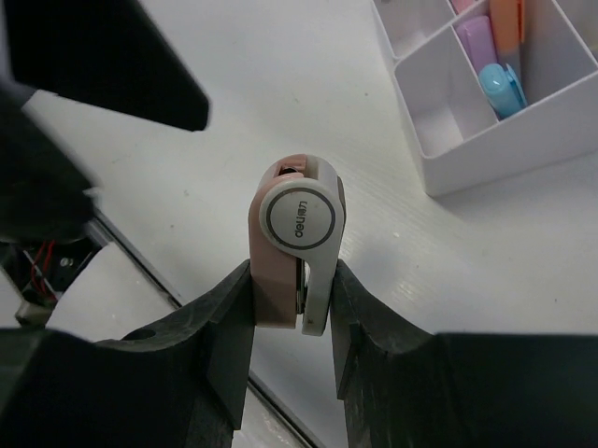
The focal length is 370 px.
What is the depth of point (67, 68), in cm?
13.1
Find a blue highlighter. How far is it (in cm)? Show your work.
Pixel: (501, 86)
Edges: (491, 64), (515, 113)
Size in pixels = √((515 - 491)² + (113 - 64)²) = 55 px
Real size ≈ 3.4 cm
Depth = focal length × real size / size in pixels = 370 × 3.4 / 55 = 22.9 cm
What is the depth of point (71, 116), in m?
0.531
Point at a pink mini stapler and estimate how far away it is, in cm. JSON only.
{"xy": [297, 215], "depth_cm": 11.0}
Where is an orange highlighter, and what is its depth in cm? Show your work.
Pixel: (509, 37)
Edges: (494, 39), (523, 39)
Size in pixels = 523 - 494 = 29 px
Real size ≈ 1.9 cm
Depth = focal length × real size / size in pixels = 370 × 1.9 / 29 = 24.2 cm
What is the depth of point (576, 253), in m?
0.270
